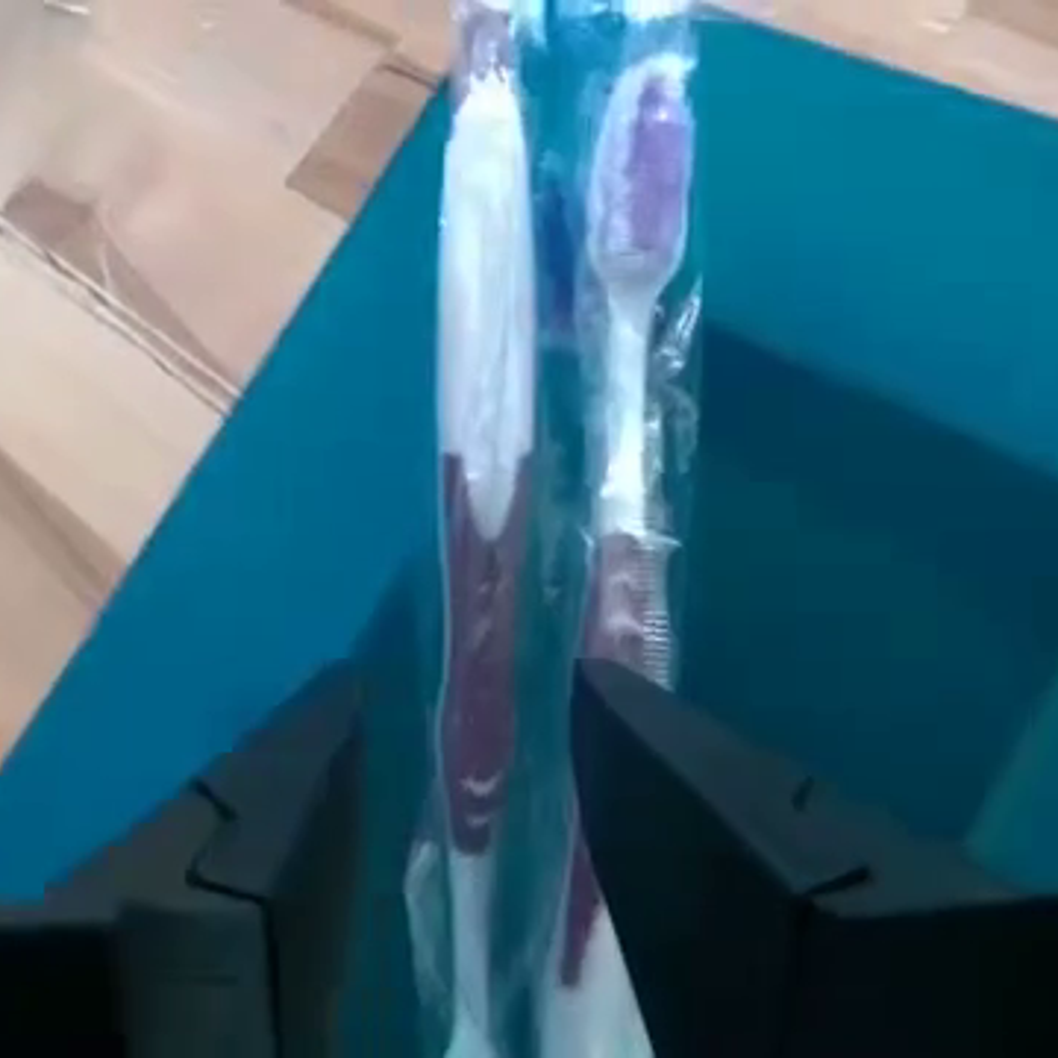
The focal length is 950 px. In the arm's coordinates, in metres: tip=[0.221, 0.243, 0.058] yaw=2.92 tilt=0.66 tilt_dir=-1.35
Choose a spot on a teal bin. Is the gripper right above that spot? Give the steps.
Teal bin: at (997, 586)
Going straight down, the gripper lands at: (565, 709)
Error right in the image ~ 0.070 m
Error up in the image ~ 0.018 m
Image right, in the arm's axes = (cos(yaw), sin(yaw)) = (cos(2.92), sin(2.92)) = (-0.976, 0.220)
Image up, in the arm's axes = (-sin(yaw), cos(yaw)) = (-0.220, -0.976)
Move = error right * image right + error up * image up = 0.070 * (-0.976, 0.220) + 0.018 * (-0.220, -0.976) = (-0.072, -0.002) m
New position = tip + move = (0.221, 0.243) + (-0.072, -0.002) = (0.149, 0.241) m
Length of the move = sqrt((-0.072)**2 + (-0.002)**2) = 0.072 m
Lined up (within 0.02 m)? 0.072 >= 0.02, so no
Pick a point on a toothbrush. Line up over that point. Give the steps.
Toothbrush: at (645, 145)
Going straight down, the gripper lands at: (565, 709)
Error right in the image ~ 0.022 m
Error up in the image ~ 0.065 m
Image right, in the arm's axes = (cos(yaw), sin(yaw)) = (cos(2.92), sin(2.92)) = (-0.976, 0.220)
Image up, in the arm's axes = (-sin(yaw), cos(yaw)) = (-0.220, -0.976)
Move = error right * image right + error up * image up = 0.022 * (-0.976, 0.220) + 0.065 * (-0.220, -0.976) = (-0.036, -0.059) m
New position = tip + move = (0.221, 0.243) + (-0.036, -0.059) = (0.185, 0.184) m
Length of the move = sqrt((-0.036)**2 + (-0.059)**2) = 0.069 m
Already lined up (within 0.02 m)? 0.069 >= 0.02, so no
